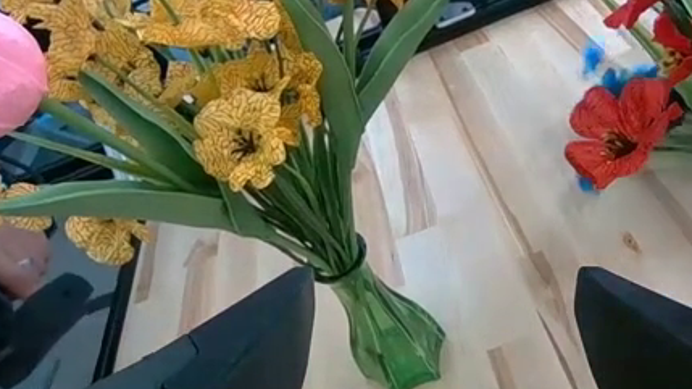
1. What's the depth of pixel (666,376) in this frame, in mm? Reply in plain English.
That's 73 mm.
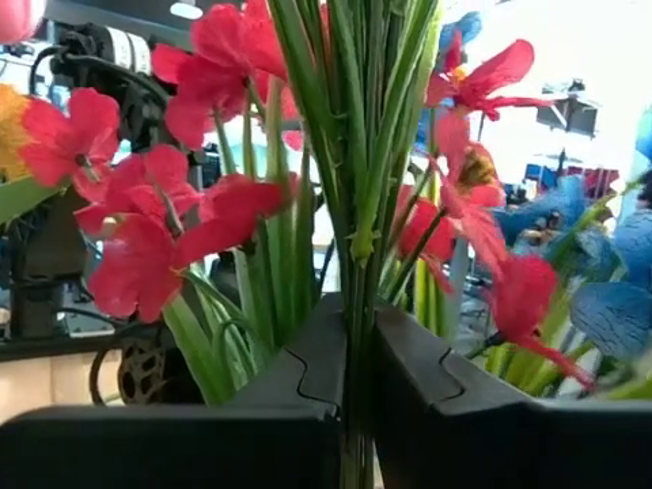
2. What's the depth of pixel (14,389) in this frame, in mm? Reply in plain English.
That's 449 mm.
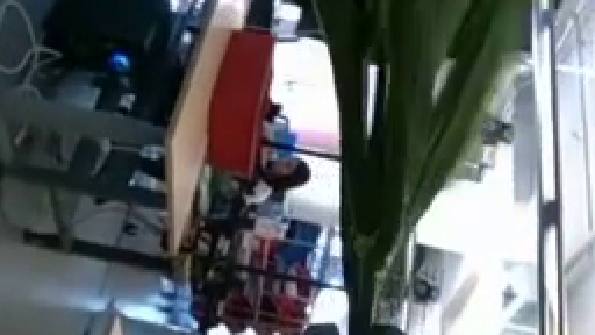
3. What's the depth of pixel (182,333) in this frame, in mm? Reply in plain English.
That's 4180 mm.
